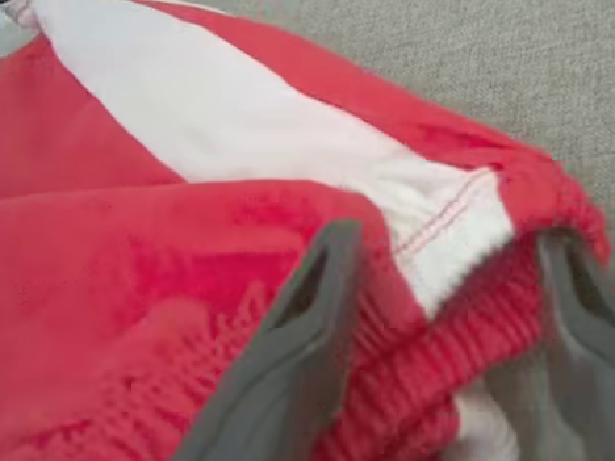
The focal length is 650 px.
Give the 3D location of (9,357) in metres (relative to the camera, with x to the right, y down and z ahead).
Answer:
(-0.053, 0.023, 0.137)

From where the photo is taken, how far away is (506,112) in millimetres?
126

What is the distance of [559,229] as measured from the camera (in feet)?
0.315

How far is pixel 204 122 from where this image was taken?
0.164 metres

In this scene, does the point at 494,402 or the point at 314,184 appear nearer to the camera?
the point at 494,402

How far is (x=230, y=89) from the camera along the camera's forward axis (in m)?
0.166

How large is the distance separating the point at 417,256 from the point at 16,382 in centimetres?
7.9

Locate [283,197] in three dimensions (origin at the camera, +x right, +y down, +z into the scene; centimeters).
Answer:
(-0.4, -0.6, 12.4)

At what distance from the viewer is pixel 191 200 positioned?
13.3 centimetres

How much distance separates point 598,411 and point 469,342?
31 millimetres

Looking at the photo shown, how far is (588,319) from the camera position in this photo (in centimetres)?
7.8

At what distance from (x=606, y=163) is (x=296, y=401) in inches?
2.67

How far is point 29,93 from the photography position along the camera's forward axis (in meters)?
0.232

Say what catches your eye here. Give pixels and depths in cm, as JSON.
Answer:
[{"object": "garment", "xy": [87, 251], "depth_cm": 13.8}]

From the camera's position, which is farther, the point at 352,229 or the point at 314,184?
the point at 314,184

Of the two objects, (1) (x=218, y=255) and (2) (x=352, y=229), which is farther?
(1) (x=218, y=255)

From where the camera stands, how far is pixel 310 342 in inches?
3.25

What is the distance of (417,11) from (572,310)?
10.7 cm
